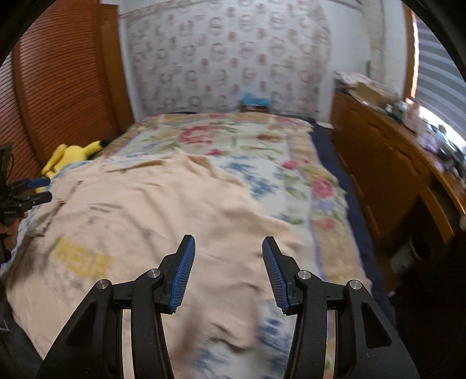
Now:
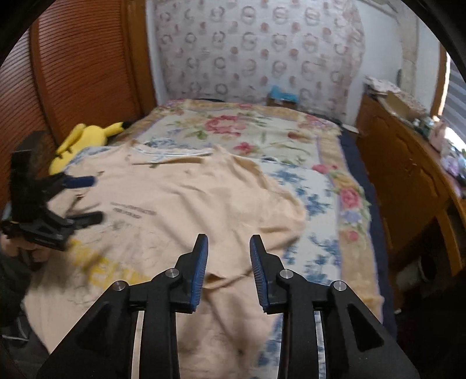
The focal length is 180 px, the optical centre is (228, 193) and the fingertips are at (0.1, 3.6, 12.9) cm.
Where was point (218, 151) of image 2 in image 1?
[177, 153]
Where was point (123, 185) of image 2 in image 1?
[99, 189]
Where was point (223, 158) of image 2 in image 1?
[180, 157]
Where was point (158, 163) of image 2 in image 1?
[127, 169]
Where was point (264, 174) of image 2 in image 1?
[218, 168]
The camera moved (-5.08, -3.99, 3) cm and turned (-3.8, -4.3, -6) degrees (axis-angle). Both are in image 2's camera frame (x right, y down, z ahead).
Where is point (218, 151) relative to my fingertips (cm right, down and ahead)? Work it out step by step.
Match in image 1: (177, 153)
Lens distortion: too large to triangulate
Estimated depth ≈ 33.1 cm
Right of the camera = (x - centre x) * depth / focal length = (218 - 228) * 33.1 / 180 = -1.8 cm
Down from the camera = (y - centre y) * depth / focal length = (151 - 193) * 33.1 / 180 = -7.7 cm
Offset = (right, down, depth) - fingertips = (-1.8, -7.7, 33.1) - (0.1, 3.6, 12.9) = (-1.9, -11.3, 20.2) cm
Between the fingers? no
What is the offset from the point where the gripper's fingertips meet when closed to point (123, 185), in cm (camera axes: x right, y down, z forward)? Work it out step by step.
Match in image 1: (99, 189)
Lens distortion: too large to triangulate
Estimated depth ≈ 29.5 cm
Right of the camera ≈ -19.5 cm
Down from the camera ≈ -1.4 cm
Offset = (right, down, depth) - fingertips = (-19.5, -1.4, 29.5) - (0.1, 3.6, 12.9) = (-19.6, -5.0, 16.6) cm
Between the fingers? no
